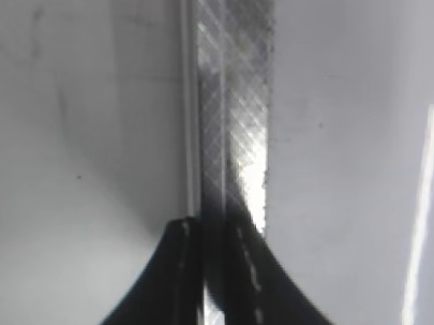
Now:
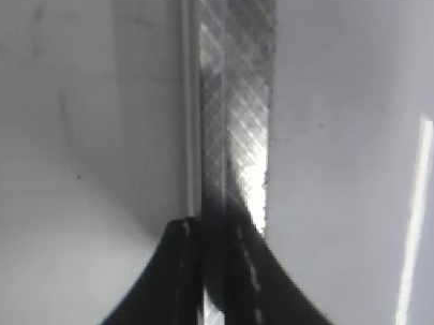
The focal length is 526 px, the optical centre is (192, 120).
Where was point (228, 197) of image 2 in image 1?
[228, 197]
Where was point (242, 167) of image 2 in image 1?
[242, 167]
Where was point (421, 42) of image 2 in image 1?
[423, 40]
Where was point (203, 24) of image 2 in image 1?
[201, 23]
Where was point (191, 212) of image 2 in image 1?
[190, 212]
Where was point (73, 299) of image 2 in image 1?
[75, 299]
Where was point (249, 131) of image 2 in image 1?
[248, 130]
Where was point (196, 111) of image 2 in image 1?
[196, 110]
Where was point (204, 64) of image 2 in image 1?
[202, 64]
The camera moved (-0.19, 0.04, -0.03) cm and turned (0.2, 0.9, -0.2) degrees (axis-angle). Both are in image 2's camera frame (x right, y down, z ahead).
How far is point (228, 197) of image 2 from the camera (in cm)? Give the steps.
Match in image 1: (228, 197)
Lens distortion: small
Without the rotation = (228, 197) rotated by (-0.2, -0.9, 0.2) degrees = (219, 199)
Shift in x = 219 - 228 = -9 px, too small to triangulate
Estimated depth ≈ 11.4 cm
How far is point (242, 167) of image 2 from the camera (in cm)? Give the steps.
Match in image 1: (242, 167)
Lens distortion: small
Without the rotation = (242, 167) rotated by (-0.2, -0.9, 0.2) degrees = (234, 169)
Shift in x = 234 - 242 = -8 px, too small to triangulate
Estimated depth ≈ 11.4 cm
